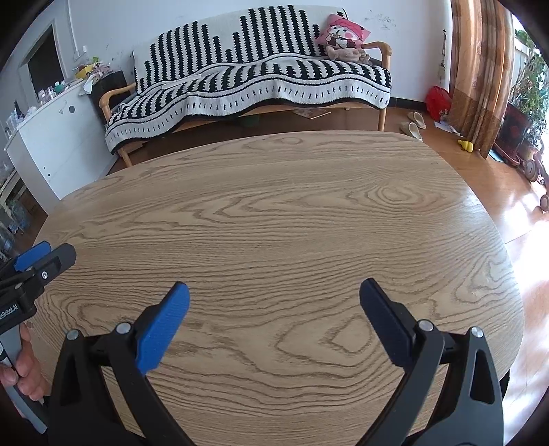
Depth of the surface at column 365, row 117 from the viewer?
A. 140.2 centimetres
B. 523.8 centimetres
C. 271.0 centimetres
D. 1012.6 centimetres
A
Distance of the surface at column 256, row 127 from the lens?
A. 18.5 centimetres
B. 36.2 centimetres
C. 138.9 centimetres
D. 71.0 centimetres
C
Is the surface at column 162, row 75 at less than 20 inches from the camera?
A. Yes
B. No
B
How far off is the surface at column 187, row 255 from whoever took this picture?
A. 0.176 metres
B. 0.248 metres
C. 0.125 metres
B
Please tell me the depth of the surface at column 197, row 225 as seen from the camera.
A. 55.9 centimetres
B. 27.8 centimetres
B
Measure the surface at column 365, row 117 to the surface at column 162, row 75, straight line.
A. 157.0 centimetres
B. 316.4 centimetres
A
